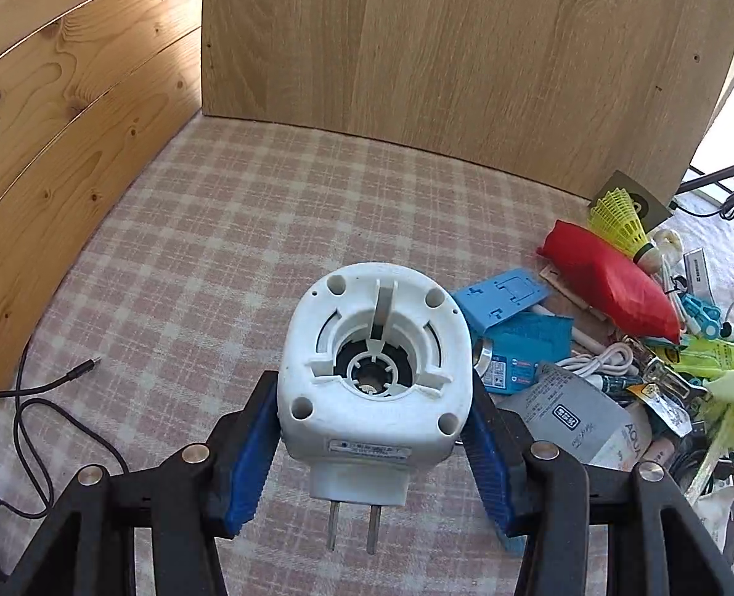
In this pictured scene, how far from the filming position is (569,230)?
0.272m

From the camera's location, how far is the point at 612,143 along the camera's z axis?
30.2 cm

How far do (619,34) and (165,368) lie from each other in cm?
46.1

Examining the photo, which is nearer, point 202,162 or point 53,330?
point 53,330

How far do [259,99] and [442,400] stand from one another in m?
0.369

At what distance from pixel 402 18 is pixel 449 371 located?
12.47 inches

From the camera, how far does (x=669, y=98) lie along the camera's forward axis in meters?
0.247

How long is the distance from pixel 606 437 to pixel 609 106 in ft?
0.984

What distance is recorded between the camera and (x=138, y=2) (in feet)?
0.751

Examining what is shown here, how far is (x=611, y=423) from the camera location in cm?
19.0

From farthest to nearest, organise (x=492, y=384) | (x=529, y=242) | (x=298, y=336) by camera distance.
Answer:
(x=529, y=242) > (x=492, y=384) > (x=298, y=336)

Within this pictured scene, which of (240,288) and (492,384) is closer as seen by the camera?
(492,384)

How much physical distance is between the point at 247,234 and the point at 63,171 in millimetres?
172

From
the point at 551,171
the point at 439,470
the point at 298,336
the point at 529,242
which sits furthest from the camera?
the point at 551,171

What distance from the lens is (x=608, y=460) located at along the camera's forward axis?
7.33 inches

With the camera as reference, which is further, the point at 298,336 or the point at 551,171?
the point at 551,171

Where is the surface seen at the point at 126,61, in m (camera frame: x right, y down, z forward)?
(-0.226, -0.215, 0.247)

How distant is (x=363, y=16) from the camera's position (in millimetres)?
271

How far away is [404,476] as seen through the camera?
9.3 cm

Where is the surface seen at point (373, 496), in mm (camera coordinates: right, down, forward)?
(2, 53, 92)

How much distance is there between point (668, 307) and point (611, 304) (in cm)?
6.9

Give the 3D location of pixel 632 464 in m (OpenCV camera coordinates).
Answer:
(0.176, 0.114, 0.190)

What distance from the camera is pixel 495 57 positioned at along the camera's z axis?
27.6 cm
